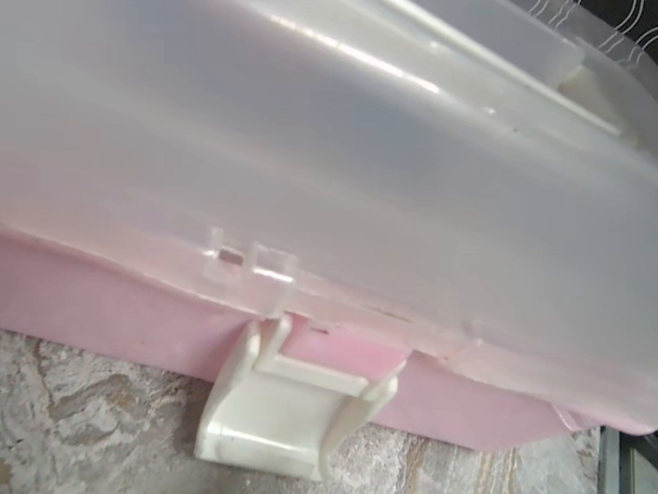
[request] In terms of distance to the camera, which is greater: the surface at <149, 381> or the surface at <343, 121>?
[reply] The surface at <149, 381>.
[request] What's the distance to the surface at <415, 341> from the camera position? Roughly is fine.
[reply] Roughly 117 mm.
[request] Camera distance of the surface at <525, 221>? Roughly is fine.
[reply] Roughly 94 mm.
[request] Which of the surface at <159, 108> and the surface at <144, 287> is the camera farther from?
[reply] The surface at <144, 287>.
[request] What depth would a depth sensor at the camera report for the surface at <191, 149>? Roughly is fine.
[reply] Roughly 77 mm.
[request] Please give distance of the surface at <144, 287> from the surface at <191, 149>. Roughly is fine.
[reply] Roughly 44 mm.
